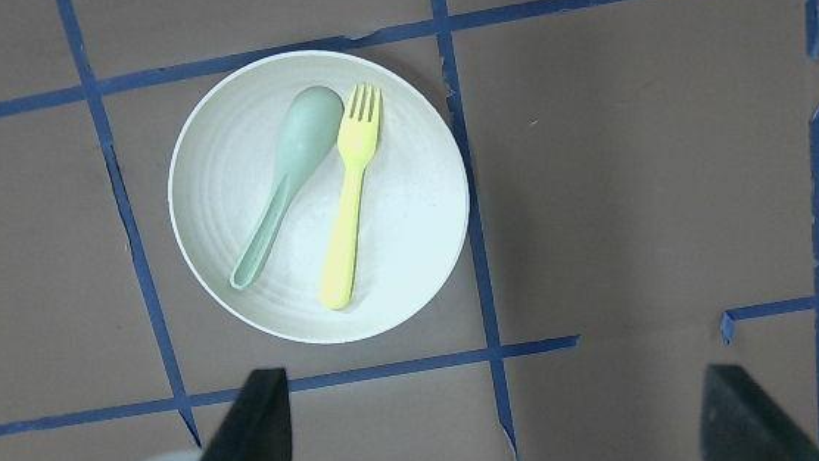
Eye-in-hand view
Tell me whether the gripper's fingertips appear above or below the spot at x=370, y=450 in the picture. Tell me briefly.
In the picture, the gripper's fingertips are above the spot at x=370, y=450.
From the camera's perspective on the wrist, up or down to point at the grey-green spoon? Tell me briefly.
Should be up.
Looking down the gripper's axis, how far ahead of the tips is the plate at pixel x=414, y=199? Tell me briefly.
32.2 centimetres ahead.
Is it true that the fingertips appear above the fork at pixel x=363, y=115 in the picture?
No.
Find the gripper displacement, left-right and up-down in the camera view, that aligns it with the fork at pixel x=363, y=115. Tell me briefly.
7.2 centimetres left and 4.2 centimetres up, then it's aligned.
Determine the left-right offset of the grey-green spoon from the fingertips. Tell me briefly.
Just about 10.9 centimetres left.
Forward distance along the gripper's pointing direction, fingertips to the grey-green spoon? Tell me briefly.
30.3 centimetres forward.
